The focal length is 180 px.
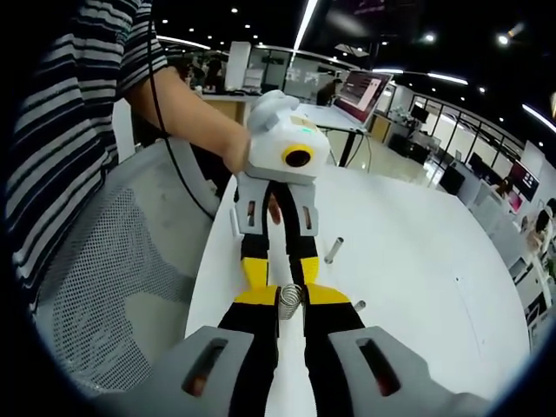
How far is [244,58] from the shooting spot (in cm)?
430.2

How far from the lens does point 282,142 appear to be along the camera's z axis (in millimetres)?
144

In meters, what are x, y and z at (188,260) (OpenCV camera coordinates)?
(-0.163, 0.091, 0.269)

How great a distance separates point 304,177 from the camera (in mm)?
188

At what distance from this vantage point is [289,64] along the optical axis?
4.451 meters

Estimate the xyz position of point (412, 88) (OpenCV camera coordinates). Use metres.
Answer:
(4.196, -3.910, 4.057)

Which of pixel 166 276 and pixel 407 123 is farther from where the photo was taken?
pixel 407 123

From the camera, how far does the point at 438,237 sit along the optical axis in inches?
16.69

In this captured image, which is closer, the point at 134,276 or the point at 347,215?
the point at 134,276

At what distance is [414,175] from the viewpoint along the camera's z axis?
3.155m

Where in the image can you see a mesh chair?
[114,279]

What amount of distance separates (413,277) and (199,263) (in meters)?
0.429

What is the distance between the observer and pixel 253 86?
4714mm

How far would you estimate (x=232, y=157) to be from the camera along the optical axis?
211 millimetres

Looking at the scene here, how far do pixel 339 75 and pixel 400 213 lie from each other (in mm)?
5838

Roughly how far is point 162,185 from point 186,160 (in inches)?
2.73

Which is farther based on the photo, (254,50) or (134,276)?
(254,50)

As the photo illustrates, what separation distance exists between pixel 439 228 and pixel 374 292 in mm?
420
